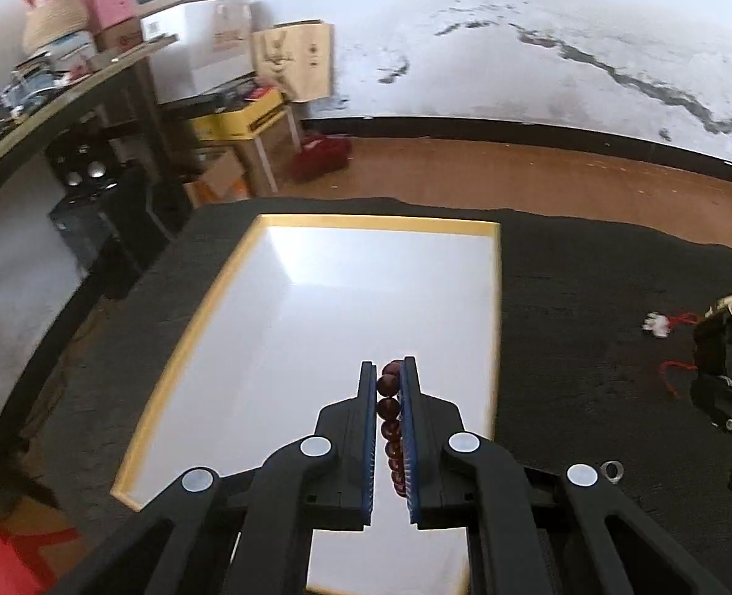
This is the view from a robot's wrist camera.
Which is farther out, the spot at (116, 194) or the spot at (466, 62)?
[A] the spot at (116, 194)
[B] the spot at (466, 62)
B
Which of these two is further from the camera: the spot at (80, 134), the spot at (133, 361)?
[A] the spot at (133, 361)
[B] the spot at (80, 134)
B
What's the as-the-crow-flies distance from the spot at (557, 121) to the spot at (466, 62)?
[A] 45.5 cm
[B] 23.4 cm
A
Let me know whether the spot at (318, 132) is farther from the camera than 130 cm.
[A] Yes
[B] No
A
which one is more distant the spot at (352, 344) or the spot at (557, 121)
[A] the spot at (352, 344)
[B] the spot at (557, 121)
B
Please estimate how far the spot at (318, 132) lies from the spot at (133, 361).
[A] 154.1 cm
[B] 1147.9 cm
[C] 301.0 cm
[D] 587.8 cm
A
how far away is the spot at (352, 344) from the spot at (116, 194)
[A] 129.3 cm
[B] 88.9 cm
B
